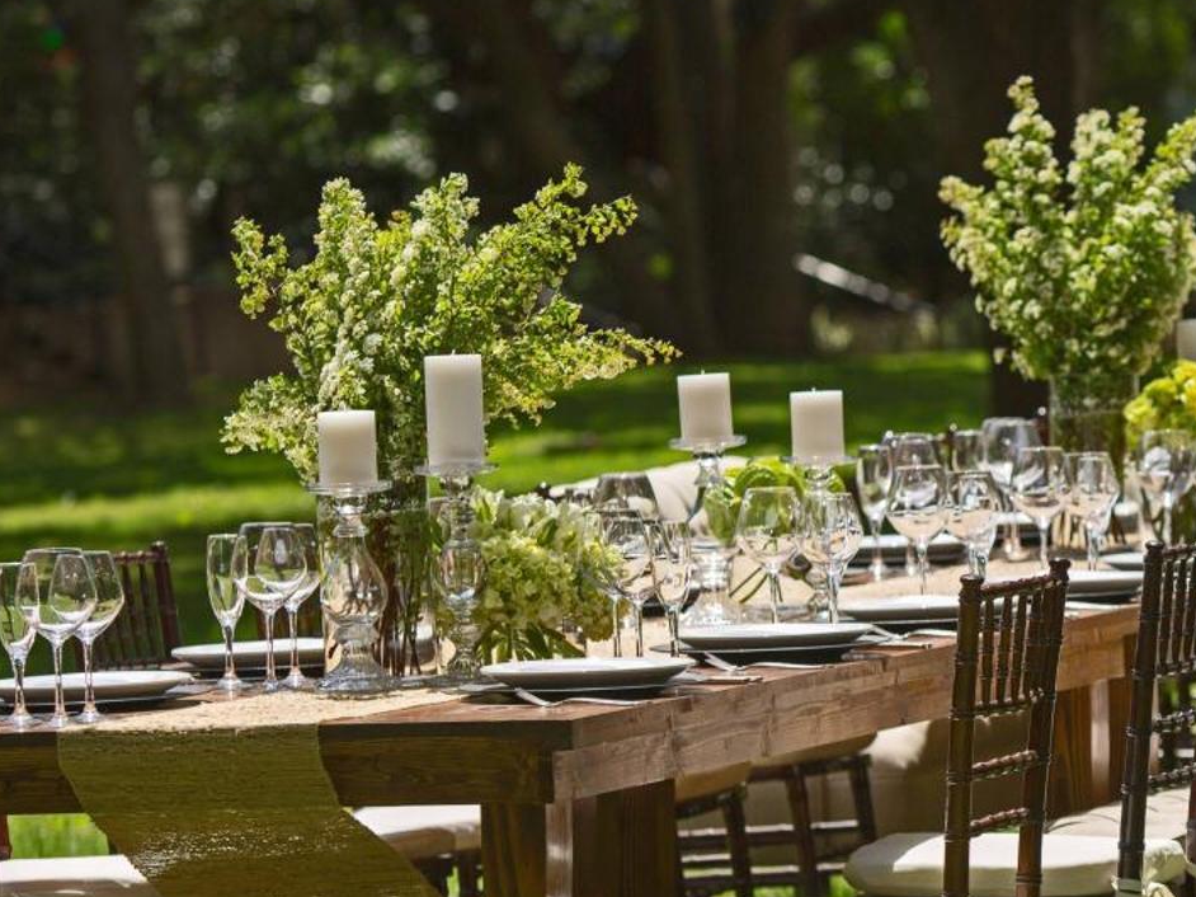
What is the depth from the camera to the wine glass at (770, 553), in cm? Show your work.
Edges: (791, 489), (770, 619)
True size across the view ≈ 23.9 cm
Size in pixels = √((791 − 770)² + (619 − 489)²) = 132 px
Focal length ≈ 7100 px
Depth = focal length × true size ÷ size in pixels = 7100 × 23.9 ÷ 132 = 1285.5 cm
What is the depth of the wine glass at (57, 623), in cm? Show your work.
Edges: (36, 548), (66, 723)
True size across the view ≈ 29.4 cm
Size in pixels = √((66 − 36)² + (723 − 548)²) = 178 px
Depth = focal length × true size ÷ size in pixels = 7100 × 29.4 ÷ 178 = 1172.7 cm
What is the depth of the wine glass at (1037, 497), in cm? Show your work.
Edges: (1049, 446), (1042, 560)
True size across the view ≈ 23.5 cm
Size in pixels = √((1049 − 1042)² + (560 − 446)²) = 114 px
Depth = focal length × true size ÷ size in pixels = 7100 × 23.5 ÷ 114 = 1463.6 cm
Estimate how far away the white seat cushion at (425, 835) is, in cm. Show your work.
Edges: (354, 817), (480, 814)
True size across the view ≈ 24.7 cm
Size in pixels = √((480 − 354)² + (817 − 814)²) = 126 px
Depth = focal length × true size ÷ size in pixels = 7100 × 24.7 ÷ 126 = 1391.8 cm
